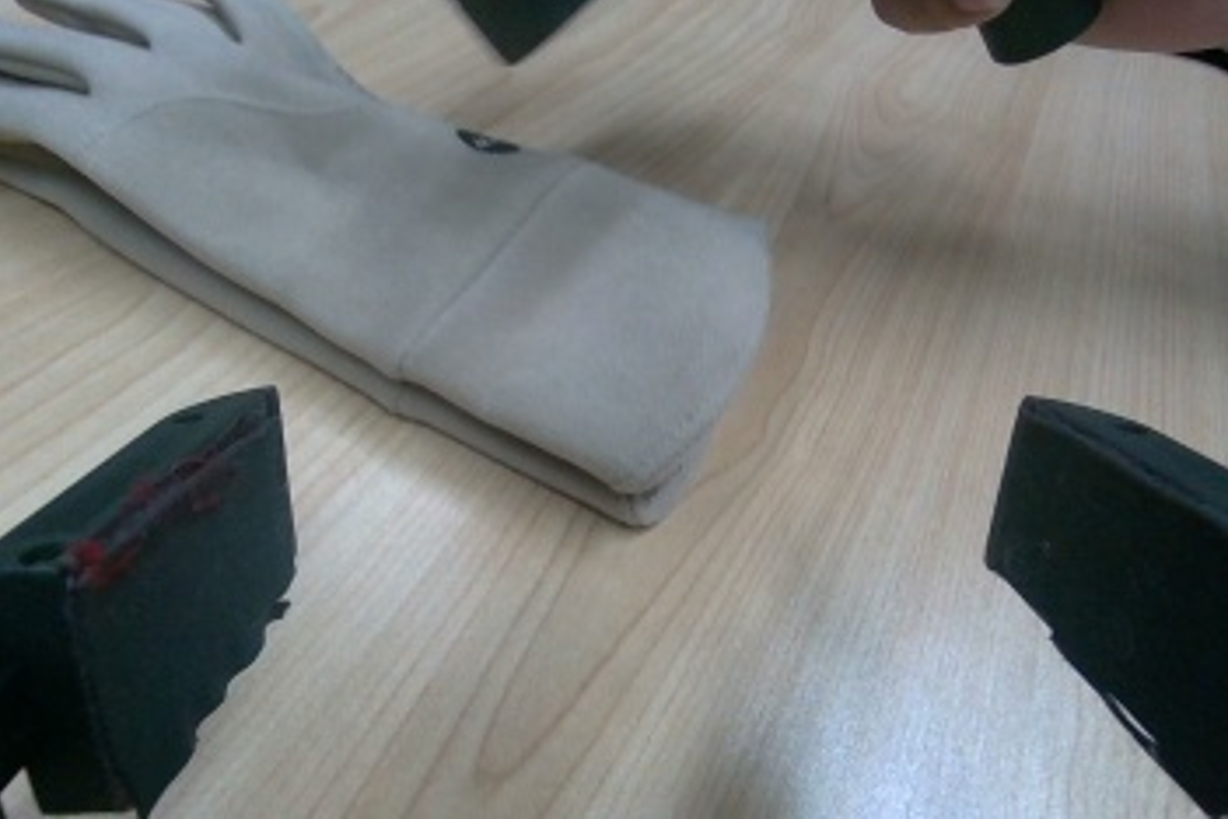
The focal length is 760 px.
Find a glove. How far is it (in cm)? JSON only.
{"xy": [358, 243], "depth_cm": 17.0}
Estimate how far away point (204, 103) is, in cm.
18.3
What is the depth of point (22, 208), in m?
0.20
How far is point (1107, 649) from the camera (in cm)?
7.4
